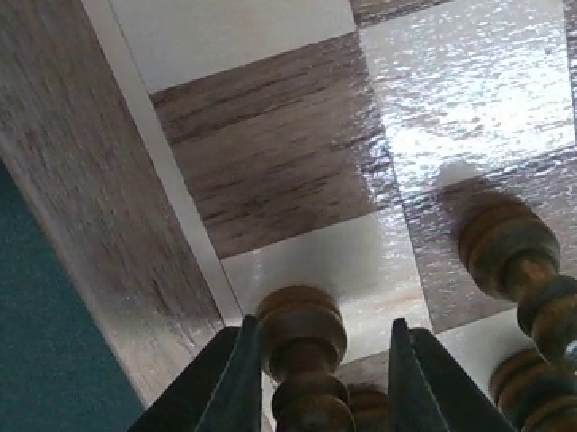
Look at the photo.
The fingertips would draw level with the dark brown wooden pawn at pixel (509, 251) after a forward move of 9 mm.
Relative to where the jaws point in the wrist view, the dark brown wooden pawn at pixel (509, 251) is 14 mm up.
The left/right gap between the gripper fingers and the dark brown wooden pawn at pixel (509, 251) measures 28 mm to the right.
